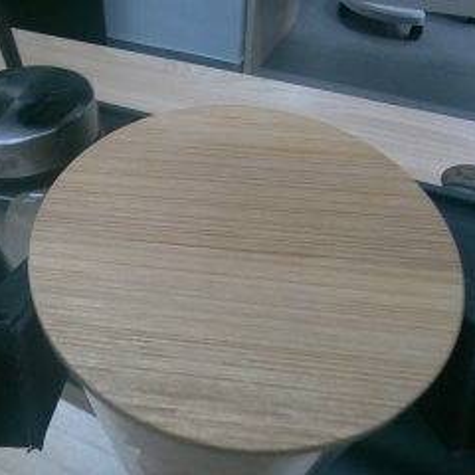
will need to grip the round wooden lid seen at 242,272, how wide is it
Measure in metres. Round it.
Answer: Best guess: 0.07 m.
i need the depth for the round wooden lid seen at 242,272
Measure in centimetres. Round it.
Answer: 7 cm.
